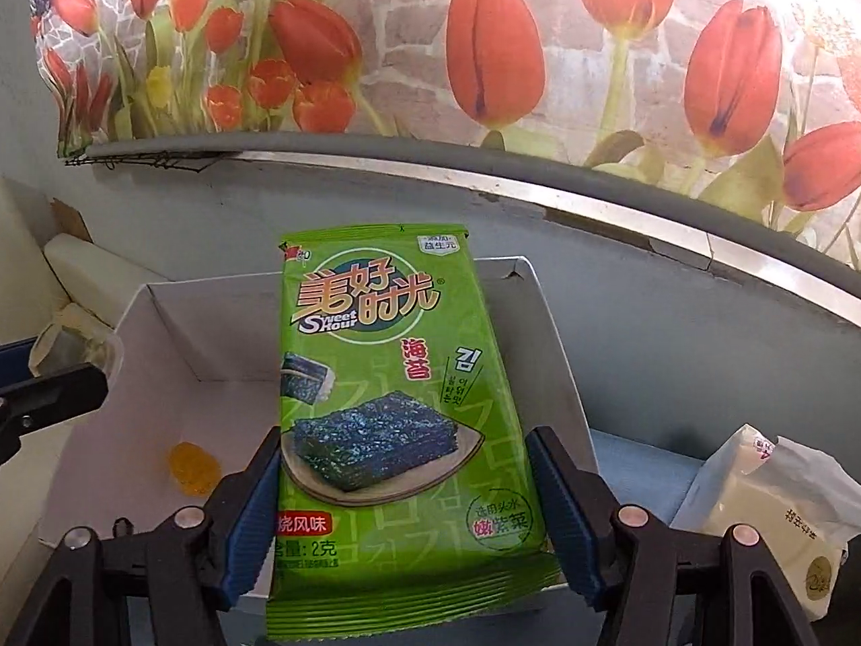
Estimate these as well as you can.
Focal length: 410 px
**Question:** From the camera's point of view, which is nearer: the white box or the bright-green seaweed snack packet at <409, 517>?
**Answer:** the bright-green seaweed snack packet

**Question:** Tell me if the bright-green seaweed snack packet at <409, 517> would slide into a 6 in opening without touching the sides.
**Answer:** yep

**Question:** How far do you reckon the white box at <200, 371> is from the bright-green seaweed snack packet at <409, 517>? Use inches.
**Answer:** 12.3 in

